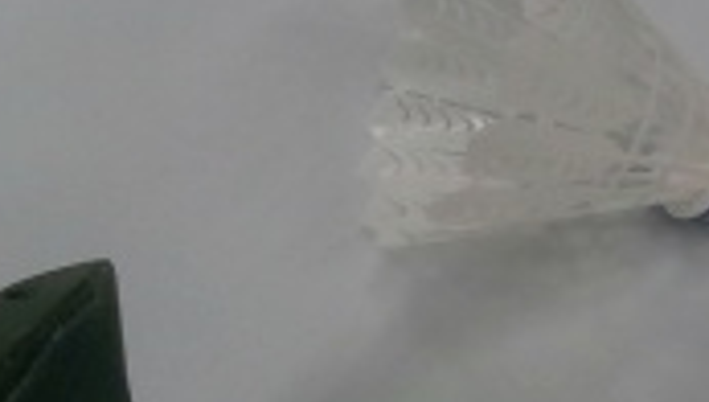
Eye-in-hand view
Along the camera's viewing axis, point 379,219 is 170 millimeters out.
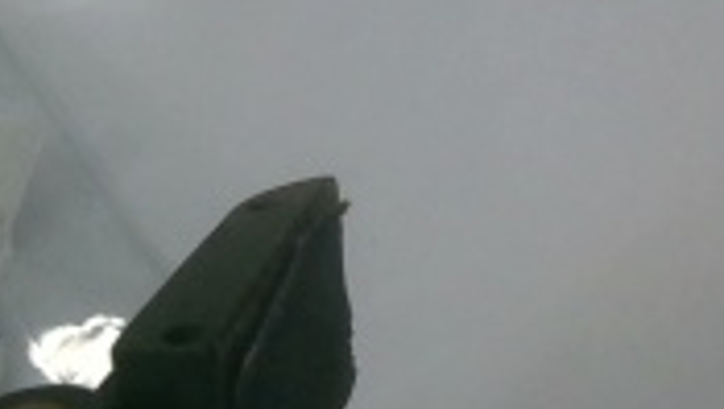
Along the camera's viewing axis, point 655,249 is 319 millimeters out.
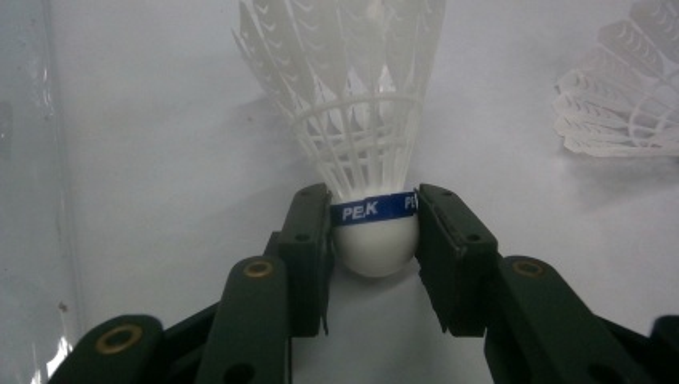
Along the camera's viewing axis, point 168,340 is 59 millimeters out.
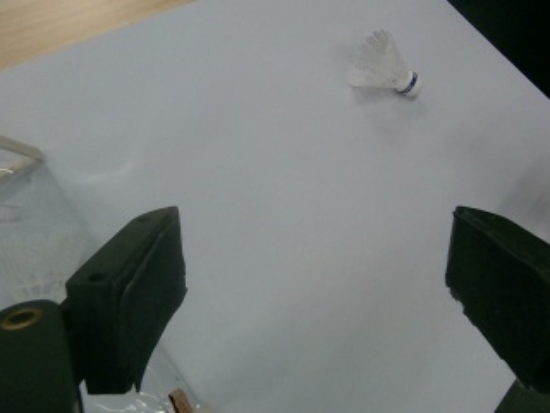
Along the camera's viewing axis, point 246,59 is 400 millimeters out.
